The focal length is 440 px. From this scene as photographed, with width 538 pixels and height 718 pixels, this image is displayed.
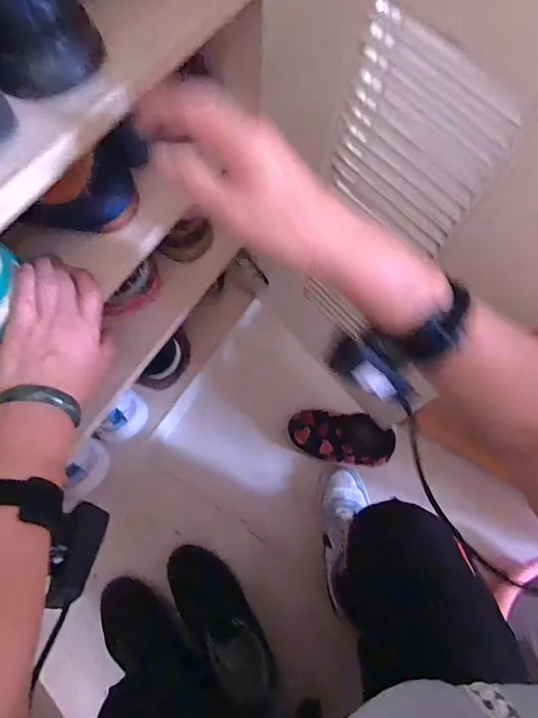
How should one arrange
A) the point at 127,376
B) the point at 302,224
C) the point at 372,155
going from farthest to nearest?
the point at 127,376 → the point at 372,155 → the point at 302,224

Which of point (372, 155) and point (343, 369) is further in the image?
point (372, 155)

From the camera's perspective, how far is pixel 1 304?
14.23 inches

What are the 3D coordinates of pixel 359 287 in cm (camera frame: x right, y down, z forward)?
(5.6, -4.4, 27.1)

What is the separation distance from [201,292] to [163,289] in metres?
0.06

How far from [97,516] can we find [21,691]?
13.0 cm

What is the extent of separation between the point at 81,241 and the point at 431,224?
0.34 m

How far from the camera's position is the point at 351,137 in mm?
413

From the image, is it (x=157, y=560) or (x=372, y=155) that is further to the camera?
(x=157, y=560)

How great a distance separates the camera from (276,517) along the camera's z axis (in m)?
0.83

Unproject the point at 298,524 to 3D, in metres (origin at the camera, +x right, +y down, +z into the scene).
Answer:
(0.056, 0.312, 0.824)

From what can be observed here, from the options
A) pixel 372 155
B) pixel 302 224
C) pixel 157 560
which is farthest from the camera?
pixel 157 560

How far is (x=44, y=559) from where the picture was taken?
11.20 inches

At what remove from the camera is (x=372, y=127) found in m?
0.39

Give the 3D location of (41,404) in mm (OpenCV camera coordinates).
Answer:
(-188, 38, 362)

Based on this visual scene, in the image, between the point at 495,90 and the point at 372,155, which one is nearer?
the point at 495,90

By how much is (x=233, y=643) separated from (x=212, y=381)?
1.470 feet

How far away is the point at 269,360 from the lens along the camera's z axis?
35.01 inches

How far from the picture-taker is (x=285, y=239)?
10.21 inches

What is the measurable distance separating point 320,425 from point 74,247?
544 mm

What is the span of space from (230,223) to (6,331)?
0.757ft

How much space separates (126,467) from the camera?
0.82 meters

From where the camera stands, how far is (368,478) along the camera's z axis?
812 millimetres
